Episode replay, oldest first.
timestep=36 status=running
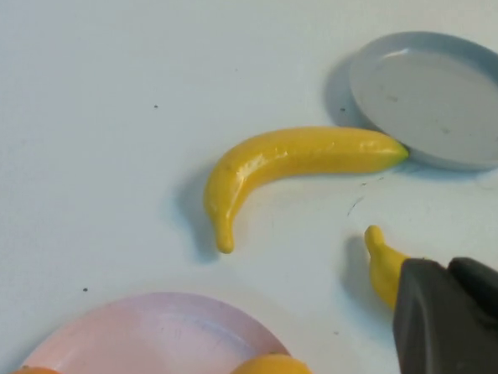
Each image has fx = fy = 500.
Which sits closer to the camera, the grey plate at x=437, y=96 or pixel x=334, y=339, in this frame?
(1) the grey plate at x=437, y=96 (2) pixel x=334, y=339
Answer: 2
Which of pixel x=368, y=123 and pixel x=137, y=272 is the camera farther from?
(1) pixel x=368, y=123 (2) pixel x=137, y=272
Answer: 1
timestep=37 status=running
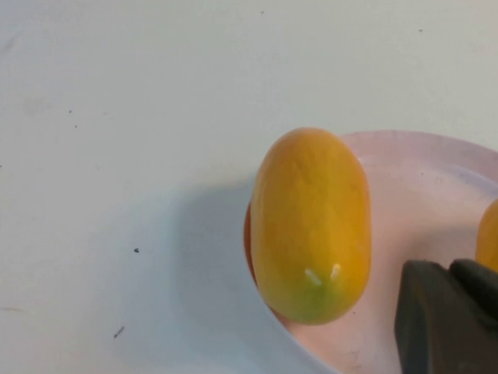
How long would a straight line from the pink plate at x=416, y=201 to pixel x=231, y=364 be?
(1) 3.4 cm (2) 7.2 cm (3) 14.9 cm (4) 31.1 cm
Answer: 3
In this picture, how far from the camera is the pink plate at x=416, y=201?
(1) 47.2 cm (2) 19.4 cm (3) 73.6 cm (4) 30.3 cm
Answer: 4
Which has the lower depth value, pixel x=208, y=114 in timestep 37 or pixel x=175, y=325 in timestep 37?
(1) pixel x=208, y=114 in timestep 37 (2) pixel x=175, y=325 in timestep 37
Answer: 2
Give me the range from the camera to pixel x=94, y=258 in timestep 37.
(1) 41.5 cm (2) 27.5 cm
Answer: 2
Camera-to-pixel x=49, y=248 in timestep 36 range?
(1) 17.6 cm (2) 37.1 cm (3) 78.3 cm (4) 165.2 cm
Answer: 2
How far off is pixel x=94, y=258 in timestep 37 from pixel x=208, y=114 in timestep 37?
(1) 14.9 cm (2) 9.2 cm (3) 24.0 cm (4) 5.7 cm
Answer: 1
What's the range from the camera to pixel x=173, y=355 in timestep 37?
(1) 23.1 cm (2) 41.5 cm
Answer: 1
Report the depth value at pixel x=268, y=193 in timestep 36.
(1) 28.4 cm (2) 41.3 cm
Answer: 2
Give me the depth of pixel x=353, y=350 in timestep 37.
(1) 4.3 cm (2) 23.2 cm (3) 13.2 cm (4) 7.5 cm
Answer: 2
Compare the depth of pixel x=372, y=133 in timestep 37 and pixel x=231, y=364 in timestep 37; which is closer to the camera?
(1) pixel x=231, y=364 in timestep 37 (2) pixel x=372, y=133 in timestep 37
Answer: 1
